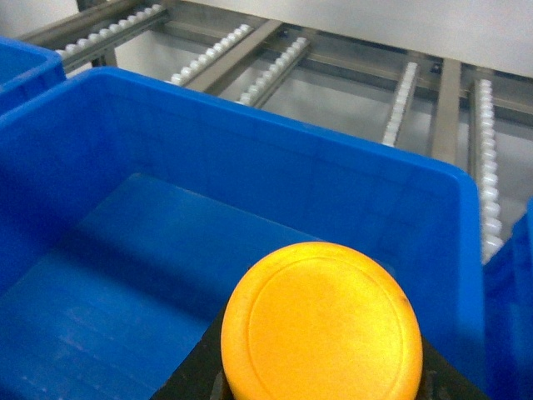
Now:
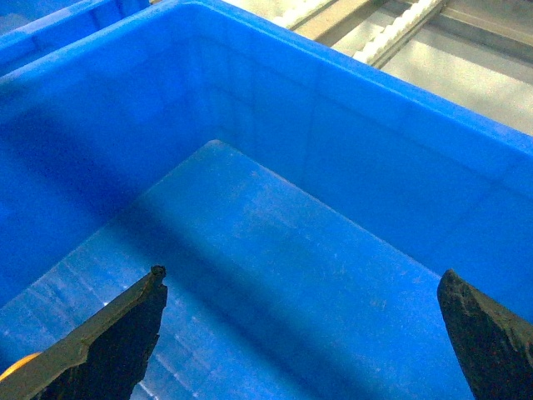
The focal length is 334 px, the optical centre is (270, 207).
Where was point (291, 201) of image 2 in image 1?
[203, 207]
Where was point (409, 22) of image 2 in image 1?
[280, 67]
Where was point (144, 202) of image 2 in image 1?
[82, 229]
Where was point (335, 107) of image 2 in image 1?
[213, 130]
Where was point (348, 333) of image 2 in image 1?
hidden
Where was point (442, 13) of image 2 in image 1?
[308, 57]
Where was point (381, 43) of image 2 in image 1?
[261, 84]
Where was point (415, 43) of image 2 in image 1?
[294, 81]
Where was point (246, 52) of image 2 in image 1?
[146, 102]
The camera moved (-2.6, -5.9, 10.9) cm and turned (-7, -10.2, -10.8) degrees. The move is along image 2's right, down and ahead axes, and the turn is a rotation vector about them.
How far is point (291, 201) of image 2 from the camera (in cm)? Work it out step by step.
Same point in image 1: (203, 207)
Lens distortion: small
Corrected for the turn = (203, 207) rotated by (7, 10.2, 10.8) degrees = (268, 160)
Shift in y = 160 - 201 = -41 px
Pixels from centre = 160 - 207 = -47 px
Depth = (focal length * move down - pixels from centre * move ahead) / shift = (334 * (-5.9) - (-47) * 10.9) / (-41) = (-1970.6 - (-512.3)) / (-41) = -1458.3 / (-41) = 35.6 cm
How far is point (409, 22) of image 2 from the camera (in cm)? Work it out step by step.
Same point in image 1: (280, 67)
Lens distortion: small
Corrected for the turn = (280, 67) rotated by (7, 10.2, 10.8) degrees = (376, 22)
Shift in x = 376 - 409 = -33 px
Pixels from centre = 376 - 270 = 106 px
Depth = (focal length * move right - pixels from centre * move ahead) / shift = (334 * (-2.6) - 106 * 10.9) / (-33) = (-868.4 - 1155.4) / (-33) = -2023.8 / (-33) = 61.3 cm
